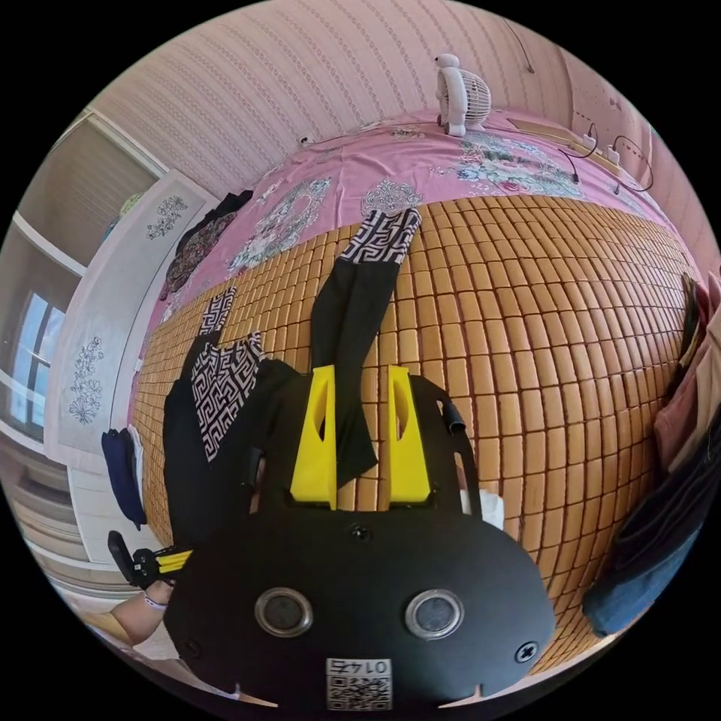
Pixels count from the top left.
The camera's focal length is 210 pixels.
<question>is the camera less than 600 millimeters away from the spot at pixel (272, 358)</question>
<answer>Yep.</answer>
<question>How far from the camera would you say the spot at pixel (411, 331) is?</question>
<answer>~220 millimeters.</answer>
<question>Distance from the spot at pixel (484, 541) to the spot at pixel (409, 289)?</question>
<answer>~243 millimeters.</answer>
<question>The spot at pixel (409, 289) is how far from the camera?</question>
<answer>~237 millimeters.</answer>
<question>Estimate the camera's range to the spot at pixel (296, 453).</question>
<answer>~70 millimeters.</answer>
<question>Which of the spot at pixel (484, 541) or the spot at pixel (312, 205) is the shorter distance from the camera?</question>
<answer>The spot at pixel (484, 541).</answer>
